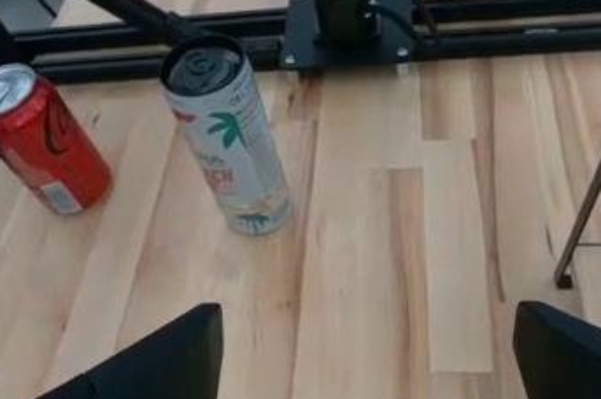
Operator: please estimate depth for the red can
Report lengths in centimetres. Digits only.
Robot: 43.5
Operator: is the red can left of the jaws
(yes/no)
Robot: Yes
